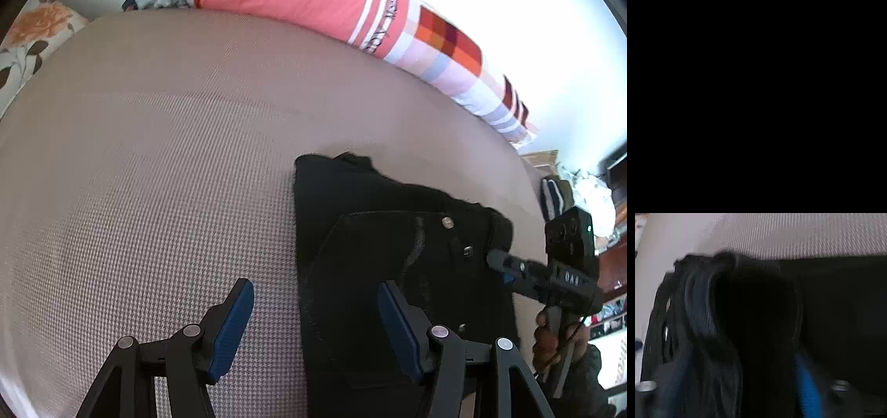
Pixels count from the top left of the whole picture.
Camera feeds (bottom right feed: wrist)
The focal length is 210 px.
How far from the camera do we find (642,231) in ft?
2.103

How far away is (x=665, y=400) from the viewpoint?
0.232ft

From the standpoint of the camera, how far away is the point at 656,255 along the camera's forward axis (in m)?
0.418

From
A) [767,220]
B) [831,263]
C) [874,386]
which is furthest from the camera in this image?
[767,220]

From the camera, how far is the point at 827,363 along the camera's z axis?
0.390 feet

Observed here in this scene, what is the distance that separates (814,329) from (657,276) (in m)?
0.360

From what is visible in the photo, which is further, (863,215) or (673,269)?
(673,269)

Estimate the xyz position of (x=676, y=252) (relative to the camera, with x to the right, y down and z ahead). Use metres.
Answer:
(-0.144, -0.106, 0.328)

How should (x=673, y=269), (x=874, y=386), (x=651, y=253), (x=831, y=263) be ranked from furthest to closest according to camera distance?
(x=651, y=253)
(x=673, y=269)
(x=831, y=263)
(x=874, y=386)

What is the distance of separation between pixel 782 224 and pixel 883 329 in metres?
0.114

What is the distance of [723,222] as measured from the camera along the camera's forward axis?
22.9cm

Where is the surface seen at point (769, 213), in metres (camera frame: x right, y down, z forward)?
(0.009, -0.091, 0.174)

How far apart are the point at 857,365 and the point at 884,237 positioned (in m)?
0.073

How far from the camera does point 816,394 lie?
3.14 inches

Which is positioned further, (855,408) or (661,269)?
(661,269)

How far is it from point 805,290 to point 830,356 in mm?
45

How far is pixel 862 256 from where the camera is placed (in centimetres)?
11.1

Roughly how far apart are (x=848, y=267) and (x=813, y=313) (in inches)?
1.38

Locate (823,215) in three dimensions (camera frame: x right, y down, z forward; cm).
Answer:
(4.6, -7.0, 13.5)

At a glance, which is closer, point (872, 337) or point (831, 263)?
point (872, 337)

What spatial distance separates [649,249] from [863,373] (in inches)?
22.18

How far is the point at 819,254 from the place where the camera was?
0.440ft

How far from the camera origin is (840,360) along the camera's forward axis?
0.113 meters
